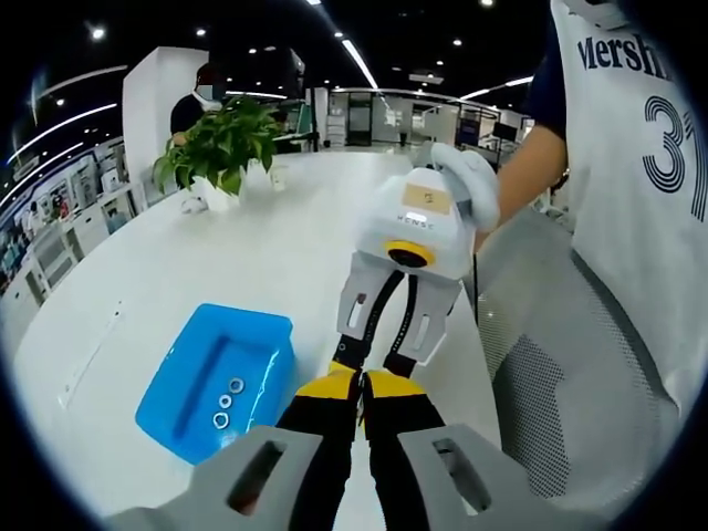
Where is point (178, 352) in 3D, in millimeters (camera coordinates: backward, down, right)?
(-177, 89, -186)

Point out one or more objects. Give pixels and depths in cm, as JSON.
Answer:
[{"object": "potted plant", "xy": [221, 151], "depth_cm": 45.9}]

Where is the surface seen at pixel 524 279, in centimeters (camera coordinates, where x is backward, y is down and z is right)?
(-26.5, 1.8, 23.3)

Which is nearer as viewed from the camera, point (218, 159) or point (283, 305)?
point (283, 305)

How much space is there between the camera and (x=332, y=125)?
5.612m

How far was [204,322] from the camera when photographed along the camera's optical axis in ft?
0.737

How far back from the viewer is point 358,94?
5.000 meters

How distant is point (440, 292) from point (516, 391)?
0.185 metres

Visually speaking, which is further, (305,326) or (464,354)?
(305,326)

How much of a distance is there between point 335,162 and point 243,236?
927 millimetres

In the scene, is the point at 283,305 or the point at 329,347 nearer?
the point at 329,347

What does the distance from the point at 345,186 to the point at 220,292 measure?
0.598 metres

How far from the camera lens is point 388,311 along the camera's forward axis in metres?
0.305

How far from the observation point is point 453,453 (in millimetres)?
45

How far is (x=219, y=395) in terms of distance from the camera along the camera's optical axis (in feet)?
0.609

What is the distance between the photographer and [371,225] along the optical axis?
121mm

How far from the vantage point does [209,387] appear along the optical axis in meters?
0.190

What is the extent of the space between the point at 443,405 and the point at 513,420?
99 millimetres
